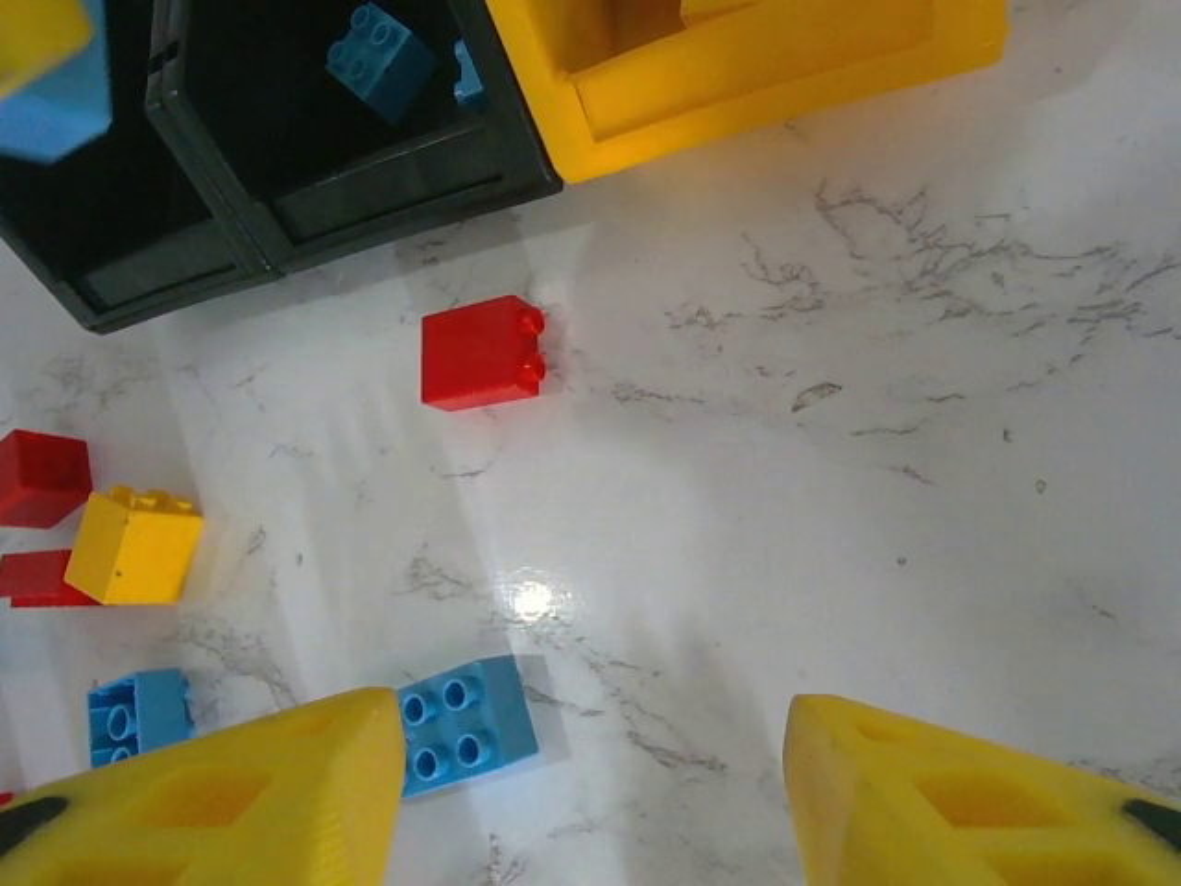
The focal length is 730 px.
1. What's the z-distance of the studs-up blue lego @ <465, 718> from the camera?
Close to 21.4 centimeters.
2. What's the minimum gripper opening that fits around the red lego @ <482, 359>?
Close to 4.1 centimeters.
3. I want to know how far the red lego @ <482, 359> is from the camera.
About 23.9 centimeters.
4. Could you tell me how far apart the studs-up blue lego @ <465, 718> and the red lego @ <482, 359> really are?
Estimated: 11.2 centimeters.
